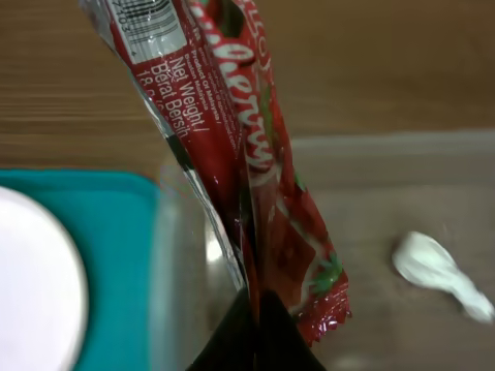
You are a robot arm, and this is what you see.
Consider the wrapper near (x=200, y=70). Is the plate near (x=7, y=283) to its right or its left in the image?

left

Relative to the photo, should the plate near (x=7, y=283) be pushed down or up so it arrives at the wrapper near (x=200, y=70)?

up

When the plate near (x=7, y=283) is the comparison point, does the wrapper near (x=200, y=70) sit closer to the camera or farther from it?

closer

